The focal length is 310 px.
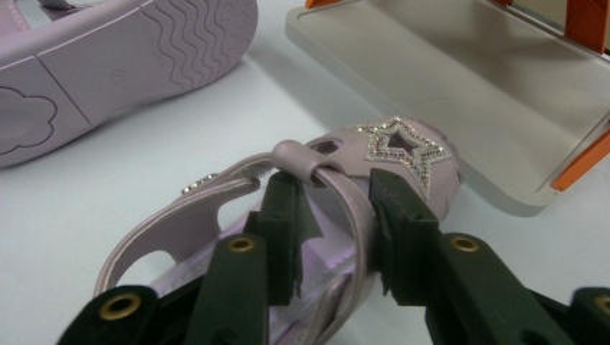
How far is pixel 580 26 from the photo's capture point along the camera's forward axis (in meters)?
0.306

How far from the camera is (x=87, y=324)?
0.051 meters

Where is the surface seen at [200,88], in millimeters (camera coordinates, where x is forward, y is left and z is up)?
(214, 71, 58)

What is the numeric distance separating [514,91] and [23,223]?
330mm

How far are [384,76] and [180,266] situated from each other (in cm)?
19.6

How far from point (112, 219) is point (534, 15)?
0.446 metres

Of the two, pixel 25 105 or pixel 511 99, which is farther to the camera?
pixel 511 99

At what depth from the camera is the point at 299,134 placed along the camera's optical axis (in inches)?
7.93

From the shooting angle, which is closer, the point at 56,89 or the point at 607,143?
the point at 56,89

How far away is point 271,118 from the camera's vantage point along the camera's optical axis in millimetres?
207

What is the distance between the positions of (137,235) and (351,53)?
0.211 meters

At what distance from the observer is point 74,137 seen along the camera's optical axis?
6.55 inches

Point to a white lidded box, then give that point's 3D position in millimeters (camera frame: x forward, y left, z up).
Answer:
(461,78), at (251, -126, 76)

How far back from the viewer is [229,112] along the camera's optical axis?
0.204 m

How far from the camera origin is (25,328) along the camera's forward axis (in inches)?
4.73

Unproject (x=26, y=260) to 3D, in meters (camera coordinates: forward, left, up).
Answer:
(0.134, 0.120, -0.038)

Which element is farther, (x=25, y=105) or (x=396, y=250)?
(x=25, y=105)

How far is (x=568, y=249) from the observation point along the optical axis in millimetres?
177
